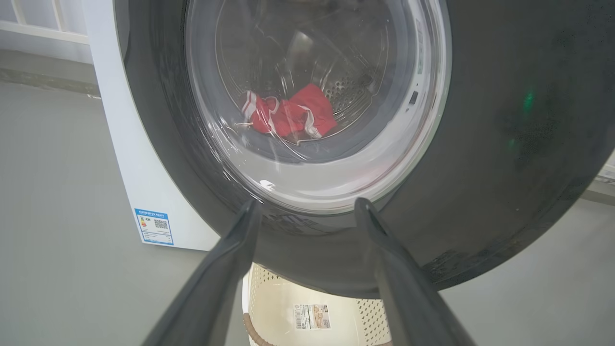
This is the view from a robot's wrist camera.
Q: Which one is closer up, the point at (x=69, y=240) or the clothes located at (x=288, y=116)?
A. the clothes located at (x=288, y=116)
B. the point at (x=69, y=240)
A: A
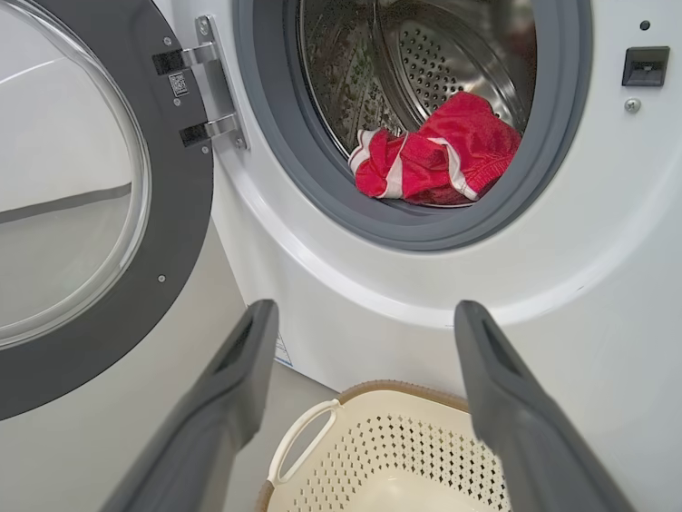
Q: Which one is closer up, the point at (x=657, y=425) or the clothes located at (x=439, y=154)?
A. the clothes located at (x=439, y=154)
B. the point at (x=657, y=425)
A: B
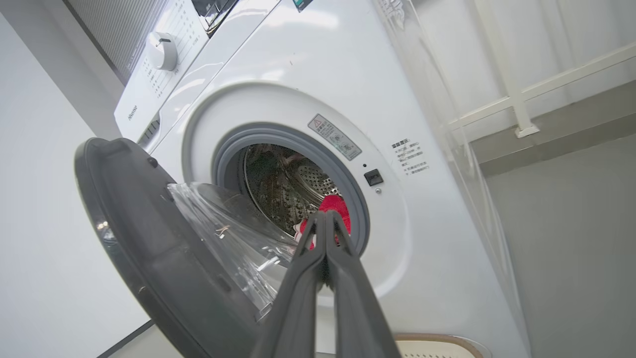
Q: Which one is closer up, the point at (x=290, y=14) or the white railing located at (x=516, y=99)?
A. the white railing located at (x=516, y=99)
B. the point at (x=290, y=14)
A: B
